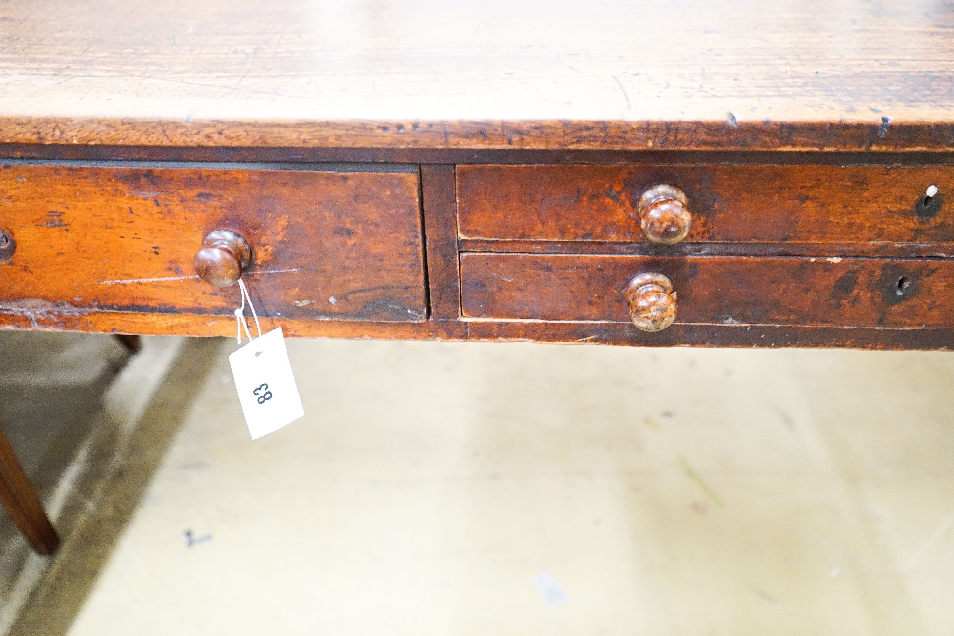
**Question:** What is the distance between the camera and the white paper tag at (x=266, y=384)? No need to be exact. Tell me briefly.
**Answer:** About 59 centimetres.

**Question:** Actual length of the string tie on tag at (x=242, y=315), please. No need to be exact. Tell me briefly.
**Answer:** Roughly 4 centimetres.

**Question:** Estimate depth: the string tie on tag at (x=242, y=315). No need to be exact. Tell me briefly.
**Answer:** It's 59 centimetres away.

